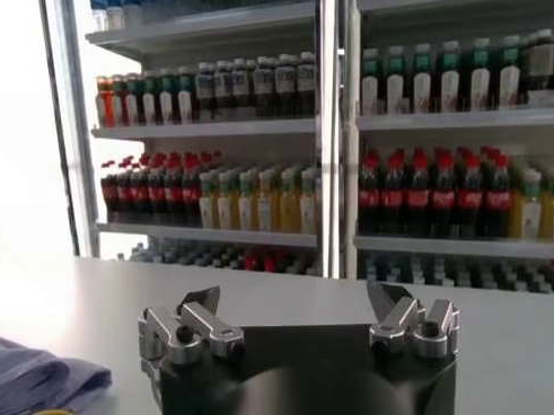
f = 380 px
What depth would a depth sensor at the camera report for point (324,23)? Measure in m. No need to be exact. 1.0 meters
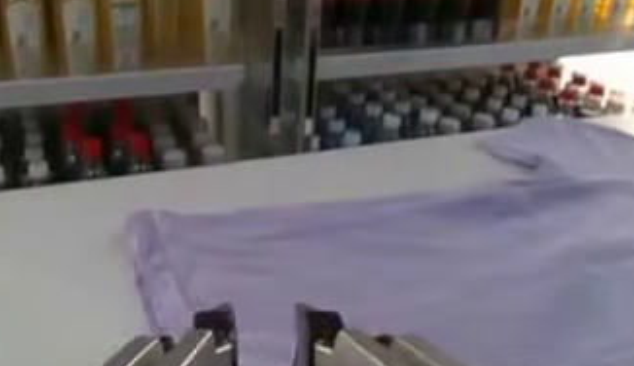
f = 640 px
What depth would a depth sensor at the camera report for the shirt near (520,275)? Measure in m. No need to be exact. 0.4 meters
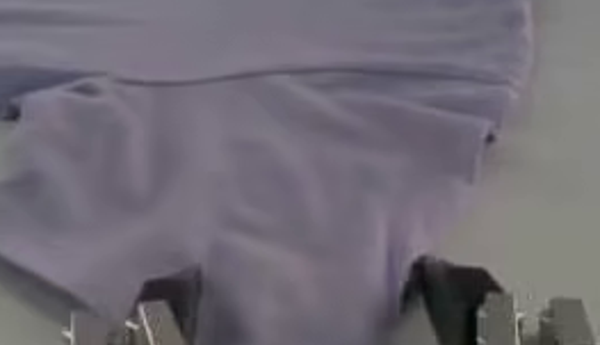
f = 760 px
What depth would a depth sensor at the camera report for the sleeve hem near (290,316)? Measure in m. No need to be exact. 0.3 meters
